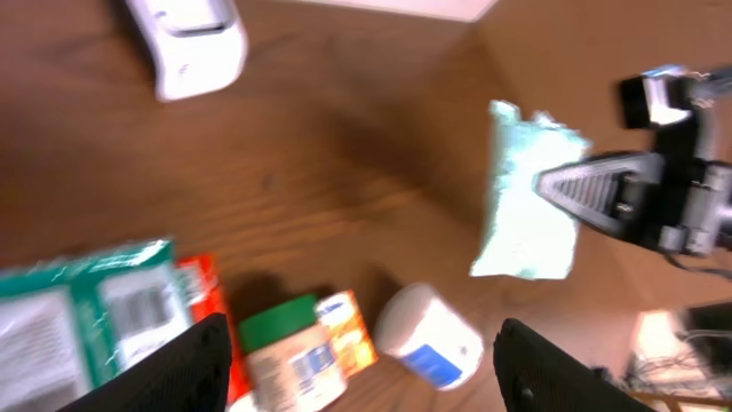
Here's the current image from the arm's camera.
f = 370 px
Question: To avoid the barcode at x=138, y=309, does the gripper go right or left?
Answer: Right

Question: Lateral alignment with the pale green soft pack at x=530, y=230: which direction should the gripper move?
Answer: Right

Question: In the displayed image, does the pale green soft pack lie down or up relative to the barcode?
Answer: Up

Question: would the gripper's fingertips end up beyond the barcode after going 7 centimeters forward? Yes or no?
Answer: No

